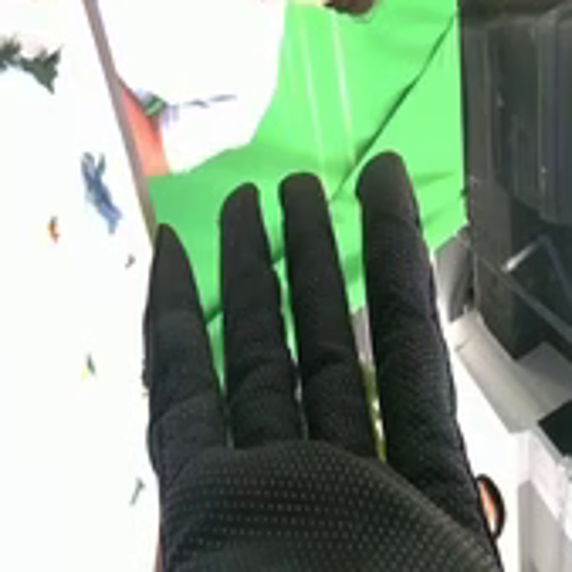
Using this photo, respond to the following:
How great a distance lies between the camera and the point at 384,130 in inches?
63.39

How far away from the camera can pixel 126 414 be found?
1.096 feet

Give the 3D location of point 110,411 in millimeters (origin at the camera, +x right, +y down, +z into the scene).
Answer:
(-142, 57, 309)

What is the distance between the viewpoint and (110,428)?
0.304 metres

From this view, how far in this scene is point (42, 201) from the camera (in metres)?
0.274

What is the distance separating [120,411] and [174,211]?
1.227 m

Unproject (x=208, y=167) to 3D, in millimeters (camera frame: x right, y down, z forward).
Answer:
(-299, -256, 1485)

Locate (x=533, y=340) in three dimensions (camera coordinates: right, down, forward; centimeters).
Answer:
(243.1, 30.0, 367.0)

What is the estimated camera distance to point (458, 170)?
5.687 feet

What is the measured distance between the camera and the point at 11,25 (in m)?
0.283

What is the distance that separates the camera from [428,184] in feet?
5.626

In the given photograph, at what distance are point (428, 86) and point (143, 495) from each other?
1587mm

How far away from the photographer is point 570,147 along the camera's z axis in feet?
7.734

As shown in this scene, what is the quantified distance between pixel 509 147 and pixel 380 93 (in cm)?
188.5

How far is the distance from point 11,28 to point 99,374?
0.508ft

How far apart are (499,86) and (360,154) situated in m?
1.889

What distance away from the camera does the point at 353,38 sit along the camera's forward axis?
1.507m

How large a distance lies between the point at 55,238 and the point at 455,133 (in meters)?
1.723
